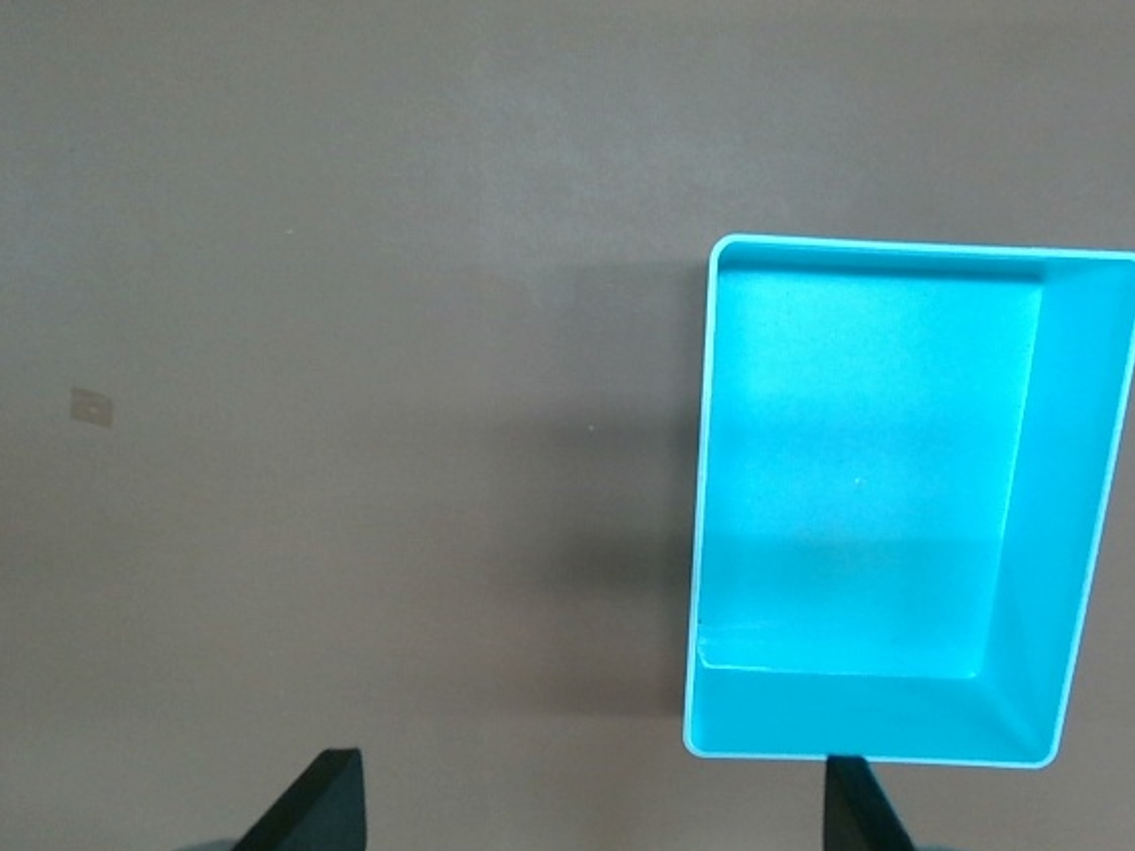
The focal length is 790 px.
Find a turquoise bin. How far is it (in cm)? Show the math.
Position in the image: (917, 400)
Edge pixels: (699, 492), (1103, 513)
Apparent span = sqrt((1103 - 699)^2 + (513 - 492)^2) = 405 px
Actual span: about 25.5 cm
Depth = focal length * actual span / apparent span = 790 * 25.5 / 405 = 49.7 cm
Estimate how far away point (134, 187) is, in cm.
50.9
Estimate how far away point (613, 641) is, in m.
0.59
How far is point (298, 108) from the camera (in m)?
0.50
